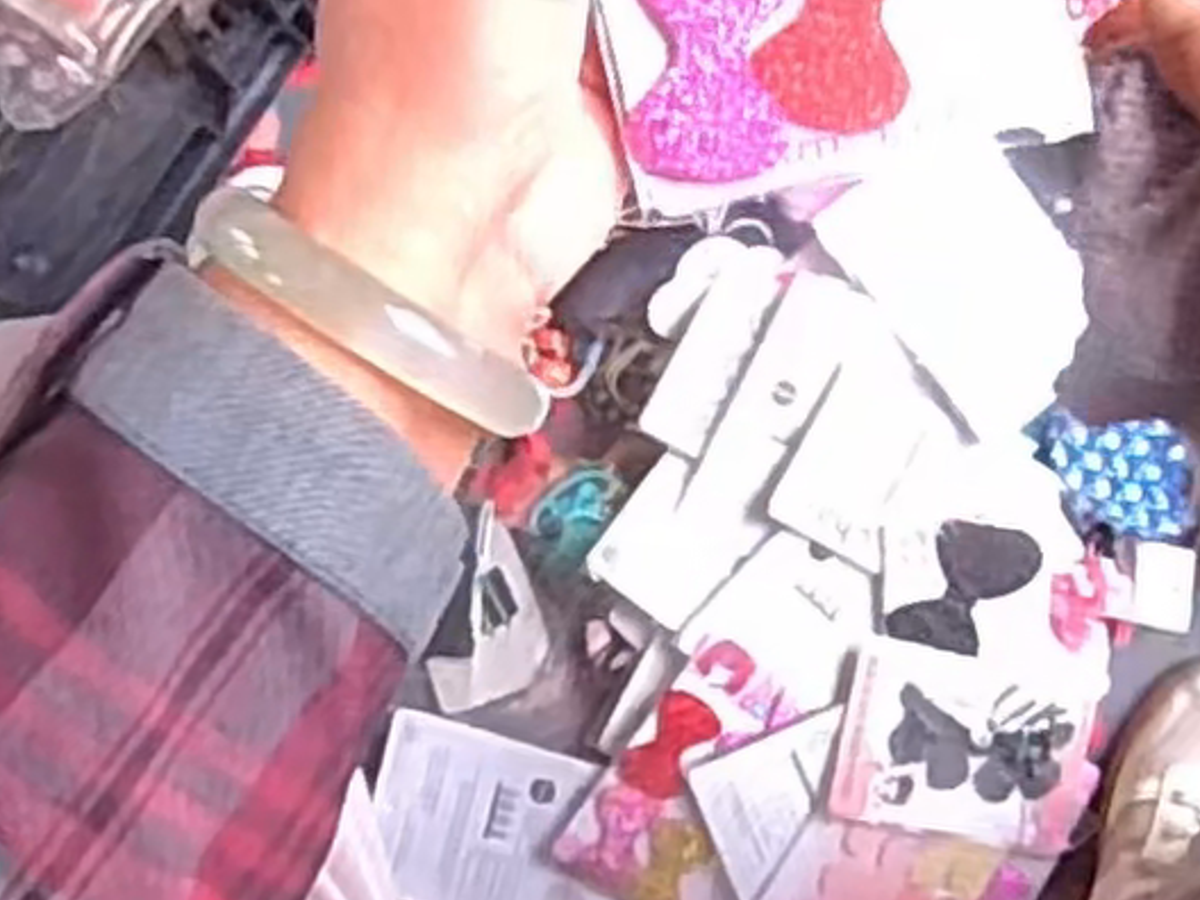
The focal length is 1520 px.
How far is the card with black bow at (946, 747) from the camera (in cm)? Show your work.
Edges: (840, 725), (1095, 771)
Real size ≈ 12.8 cm
Size in the image = √((1095 - 840)² + (771 - 725)²) = 259 px
Depth = focal length × real size / size in the image = 1520 × 12.8 / 259 = 75.1 cm
